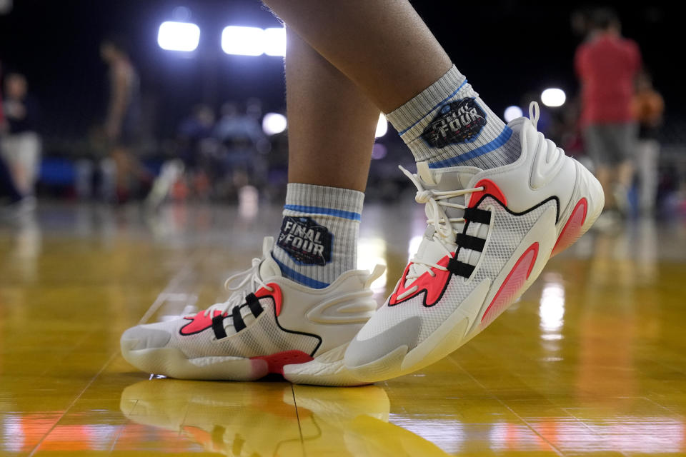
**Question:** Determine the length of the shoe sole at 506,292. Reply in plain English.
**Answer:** 29.0 cm, roughly.

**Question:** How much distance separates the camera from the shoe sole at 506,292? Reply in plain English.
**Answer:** Depth: 104.4 cm.

